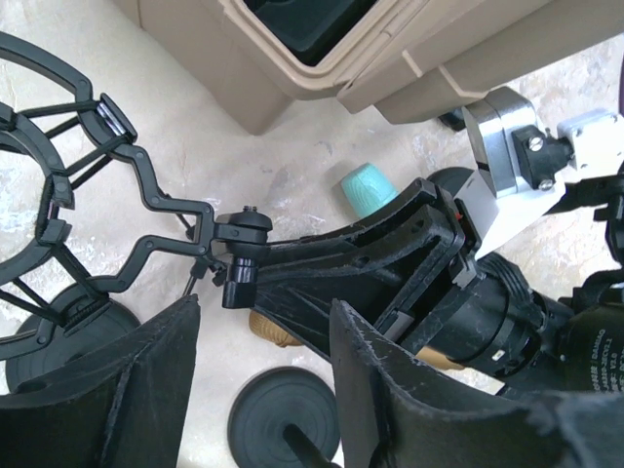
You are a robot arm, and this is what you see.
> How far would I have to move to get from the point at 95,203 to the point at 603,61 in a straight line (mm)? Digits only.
659
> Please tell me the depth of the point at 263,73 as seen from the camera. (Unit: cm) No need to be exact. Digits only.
28
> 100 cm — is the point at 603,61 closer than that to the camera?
yes
